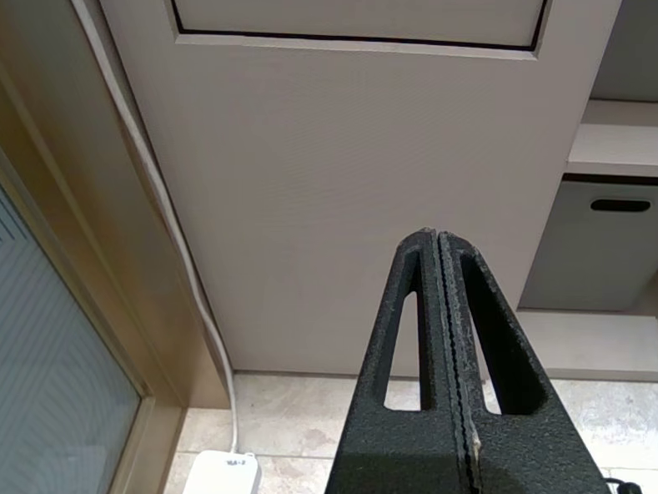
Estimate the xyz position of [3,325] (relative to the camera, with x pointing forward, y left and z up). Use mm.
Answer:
(502, 280, -69)

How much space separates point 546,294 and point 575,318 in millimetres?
109

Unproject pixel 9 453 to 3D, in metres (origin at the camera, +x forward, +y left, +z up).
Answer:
(0.518, 0.288, -0.188)

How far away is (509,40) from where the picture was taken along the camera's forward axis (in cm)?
44.0

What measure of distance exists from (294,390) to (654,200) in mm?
599

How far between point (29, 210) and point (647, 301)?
91.3 centimetres

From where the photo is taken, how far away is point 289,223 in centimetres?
60.5

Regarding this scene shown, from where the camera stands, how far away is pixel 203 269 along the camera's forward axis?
2.230 ft

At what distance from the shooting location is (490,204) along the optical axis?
55.5cm

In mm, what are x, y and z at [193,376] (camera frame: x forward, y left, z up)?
(792, 190, -185)

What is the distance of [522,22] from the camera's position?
16.89 inches

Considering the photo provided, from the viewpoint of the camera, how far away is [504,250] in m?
0.601

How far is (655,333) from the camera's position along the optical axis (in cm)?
85.4

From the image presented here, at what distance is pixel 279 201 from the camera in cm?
58.4

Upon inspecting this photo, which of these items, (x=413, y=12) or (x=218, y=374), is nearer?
(x=413, y=12)

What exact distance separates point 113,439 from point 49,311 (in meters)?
0.223

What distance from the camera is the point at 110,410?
68.4 centimetres

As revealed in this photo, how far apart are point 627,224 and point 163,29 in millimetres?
599

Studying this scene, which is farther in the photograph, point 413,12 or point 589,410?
point 589,410

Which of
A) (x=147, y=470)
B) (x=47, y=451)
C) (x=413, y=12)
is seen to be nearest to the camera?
(x=413, y=12)

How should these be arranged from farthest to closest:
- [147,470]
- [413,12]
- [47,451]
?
1. [147,470]
2. [47,451]
3. [413,12]

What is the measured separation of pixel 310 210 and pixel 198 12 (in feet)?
0.707
